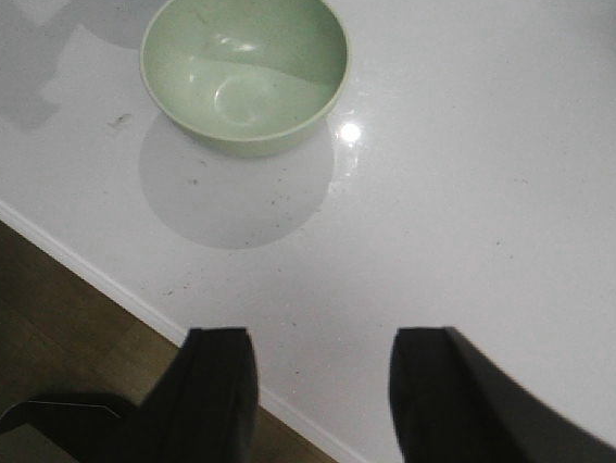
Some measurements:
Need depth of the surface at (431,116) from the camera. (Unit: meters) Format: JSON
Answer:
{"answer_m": 0.396}
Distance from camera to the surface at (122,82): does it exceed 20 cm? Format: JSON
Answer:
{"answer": true}
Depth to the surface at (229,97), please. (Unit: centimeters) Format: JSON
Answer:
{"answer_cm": 38.8}
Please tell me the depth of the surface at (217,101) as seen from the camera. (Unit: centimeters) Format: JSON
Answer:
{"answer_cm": 38.5}
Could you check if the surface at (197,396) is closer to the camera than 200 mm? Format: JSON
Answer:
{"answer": true}
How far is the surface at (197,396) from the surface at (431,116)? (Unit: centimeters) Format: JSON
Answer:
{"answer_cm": 34.4}
